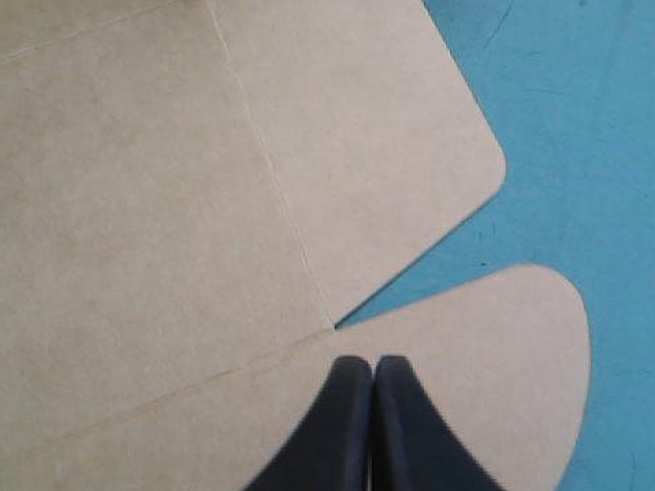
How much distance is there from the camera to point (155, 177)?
297 millimetres

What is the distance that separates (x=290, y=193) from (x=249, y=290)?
0.045 m

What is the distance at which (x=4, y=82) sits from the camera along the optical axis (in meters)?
0.318

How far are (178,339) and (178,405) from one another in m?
0.025

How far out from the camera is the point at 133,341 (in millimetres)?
271

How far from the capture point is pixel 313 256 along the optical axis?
278 millimetres

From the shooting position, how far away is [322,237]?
280mm

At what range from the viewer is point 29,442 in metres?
0.259

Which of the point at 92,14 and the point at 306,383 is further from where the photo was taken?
the point at 92,14

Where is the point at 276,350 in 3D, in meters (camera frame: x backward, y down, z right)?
(-0.266, 0.041, -0.020)

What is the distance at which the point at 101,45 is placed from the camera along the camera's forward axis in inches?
12.71

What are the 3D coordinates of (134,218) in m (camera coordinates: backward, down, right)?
(-0.290, -0.012, -0.081)

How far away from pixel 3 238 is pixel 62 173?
0.118 feet

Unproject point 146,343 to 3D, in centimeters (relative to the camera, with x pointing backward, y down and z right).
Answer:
(-27.1, 3.8, -7.0)

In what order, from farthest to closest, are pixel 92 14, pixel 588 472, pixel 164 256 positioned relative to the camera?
pixel 92 14
pixel 164 256
pixel 588 472

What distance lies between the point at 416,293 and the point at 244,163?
9.4 cm

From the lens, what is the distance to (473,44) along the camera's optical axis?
0.316 metres

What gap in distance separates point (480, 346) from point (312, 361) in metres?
0.065

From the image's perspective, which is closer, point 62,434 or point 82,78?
point 62,434

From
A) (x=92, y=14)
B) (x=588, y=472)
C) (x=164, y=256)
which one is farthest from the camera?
(x=92, y=14)

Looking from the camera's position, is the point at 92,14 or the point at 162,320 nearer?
the point at 162,320

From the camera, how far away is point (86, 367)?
0.881 feet

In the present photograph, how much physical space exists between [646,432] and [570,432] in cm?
2.8
